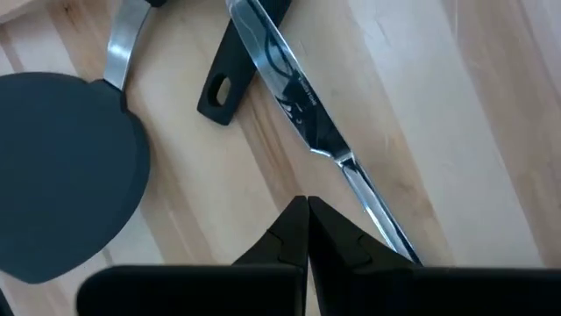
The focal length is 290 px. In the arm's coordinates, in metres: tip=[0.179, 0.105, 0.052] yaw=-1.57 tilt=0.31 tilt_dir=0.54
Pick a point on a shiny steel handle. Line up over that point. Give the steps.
Shiny steel handle: at (376, 205)
Spot straight below the gripper: (315, 179)
Error right in the image ≈ 0.036 m
Error up in the image ≈ -0.015 m
Image right, in the arm's axes = (cos(yaw), sin(yaw)) = (cos(-1.57), sin(-1.57)) = (0.001, -1.000)
Image up, in the arm's axes = (-sin(yaw), cos(yaw)) = (1.000, 0.001)
Move = error right × image right + error up × image up = 0.036 × (0.001, -1.000) + (-0.015) × (1.000, 0.001) = (-0.015, -0.036) m
Target = tip + move = (0.179, 0.105) + (-0.015, -0.036) = (0.164, 0.069) m
Length of the move = √((-0.015)² + (-0.036)²) = 0.039 m
Lined up to begin with (within 0.02 m)? 0.039 ≥ 0.02, so no
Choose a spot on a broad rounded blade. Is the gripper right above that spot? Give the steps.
Broad rounded blade: at (60, 175)
Spot straight below the gripper: (315, 179)
Error right in the image ≈ -0.139 m
Error up in the image ≈ 0.004 m
Image right, in the arm's axes = (cos(yaw), sin(yaw)) = (cos(-1.57), sin(-1.57)) = (0.001, -1.000)
Image up, in the arm's axes = (-sin(yaw), cos(yaw)) = (1.000, 0.001)
Move = error right × image right + error up × image up = -0.139 × (0.001, -1.000) + 0.004 × (1.000, 0.001) = (0.004, 0.139) m
Target = tip + move = (0.179, 0.105) + (0.004, 0.139) = (0.183, 0.244) m
Length of the move = √(0.004² + 0.139²) = 0.139 m
Lined up (within 0.02 m)? 0.139 ≥ 0.02, so no
